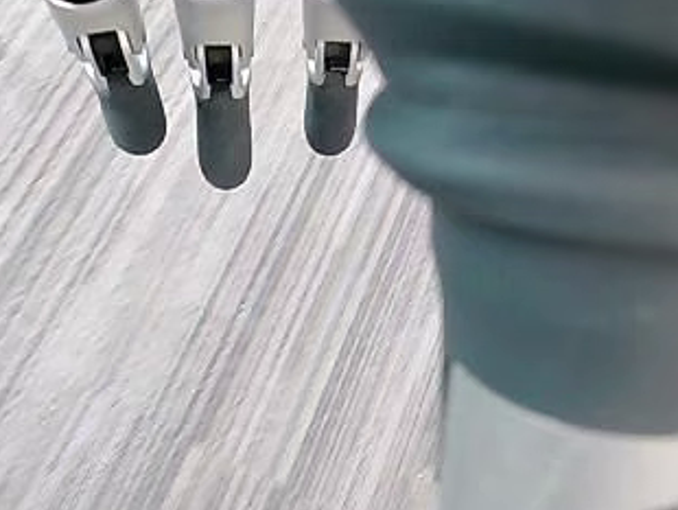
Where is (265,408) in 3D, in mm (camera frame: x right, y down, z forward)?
(-68, 141, 600)

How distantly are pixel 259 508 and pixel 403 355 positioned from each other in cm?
22.0

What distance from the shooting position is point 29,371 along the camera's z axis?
0.492 metres

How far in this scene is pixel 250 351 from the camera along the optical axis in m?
0.602

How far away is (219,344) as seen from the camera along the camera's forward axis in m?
0.587

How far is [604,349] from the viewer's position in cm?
6.6

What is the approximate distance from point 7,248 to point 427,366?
17.12 inches

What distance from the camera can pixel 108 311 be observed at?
0.535 metres

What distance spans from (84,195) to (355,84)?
0.458m

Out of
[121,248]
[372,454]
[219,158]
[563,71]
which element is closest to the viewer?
[563,71]

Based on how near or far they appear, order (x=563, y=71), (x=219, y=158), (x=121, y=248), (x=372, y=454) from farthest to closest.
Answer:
(x=372, y=454), (x=121, y=248), (x=219, y=158), (x=563, y=71)

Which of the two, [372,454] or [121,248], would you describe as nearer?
[121,248]

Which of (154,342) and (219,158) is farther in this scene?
(154,342)

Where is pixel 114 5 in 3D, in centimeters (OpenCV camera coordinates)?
(-4.2, -4.7, 12.0)

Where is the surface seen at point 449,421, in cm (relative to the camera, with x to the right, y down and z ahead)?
(1.3, 2.1, 8.4)

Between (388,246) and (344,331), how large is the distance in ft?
0.363

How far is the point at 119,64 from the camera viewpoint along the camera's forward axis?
0.464 feet

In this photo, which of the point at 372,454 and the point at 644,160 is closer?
the point at 644,160

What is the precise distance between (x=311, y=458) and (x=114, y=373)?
8.05 inches

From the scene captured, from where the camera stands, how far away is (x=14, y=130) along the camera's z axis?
520 mm

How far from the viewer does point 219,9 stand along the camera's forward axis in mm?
126

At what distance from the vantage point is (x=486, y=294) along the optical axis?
71 mm

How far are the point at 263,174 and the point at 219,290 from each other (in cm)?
12.7
